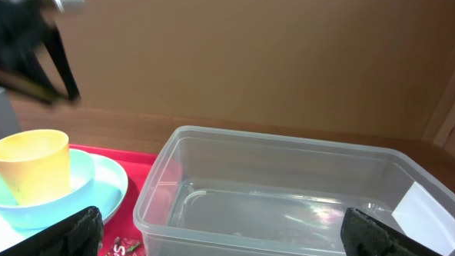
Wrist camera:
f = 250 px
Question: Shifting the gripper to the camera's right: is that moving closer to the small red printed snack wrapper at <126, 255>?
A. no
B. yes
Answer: A.

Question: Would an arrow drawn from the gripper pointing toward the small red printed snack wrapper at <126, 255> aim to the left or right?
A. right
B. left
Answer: B.

